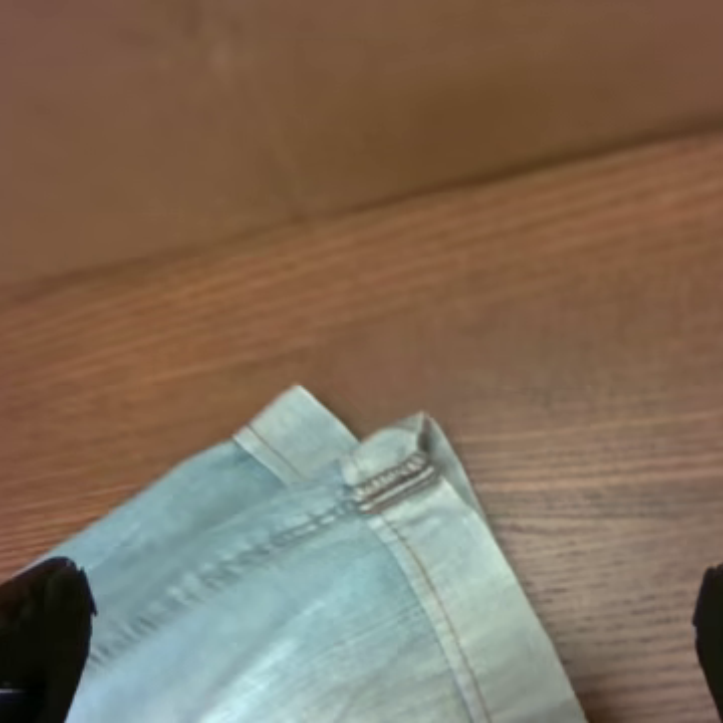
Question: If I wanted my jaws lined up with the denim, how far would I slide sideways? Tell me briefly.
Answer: About 3.3 cm to the left, I think.

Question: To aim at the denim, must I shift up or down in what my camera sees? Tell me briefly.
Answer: Shift down.

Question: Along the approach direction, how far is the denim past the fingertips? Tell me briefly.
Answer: Estimated 12.1 cm.

